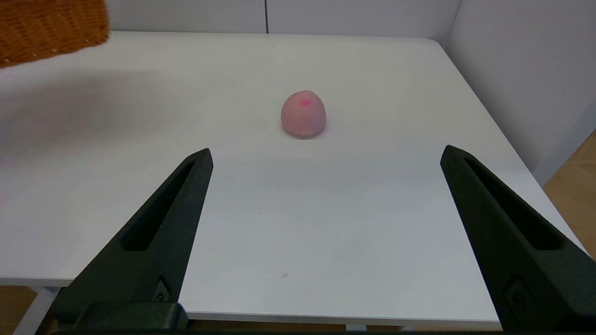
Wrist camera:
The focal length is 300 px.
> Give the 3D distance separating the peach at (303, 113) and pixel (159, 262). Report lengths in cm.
about 31.4 cm
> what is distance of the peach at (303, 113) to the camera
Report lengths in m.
about 0.372 m
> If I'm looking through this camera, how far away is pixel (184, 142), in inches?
about 15.2 in
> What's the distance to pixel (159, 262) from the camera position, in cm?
about 7.5 cm
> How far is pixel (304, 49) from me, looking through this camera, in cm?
about 60.4 cm
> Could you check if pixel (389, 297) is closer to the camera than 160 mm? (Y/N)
N
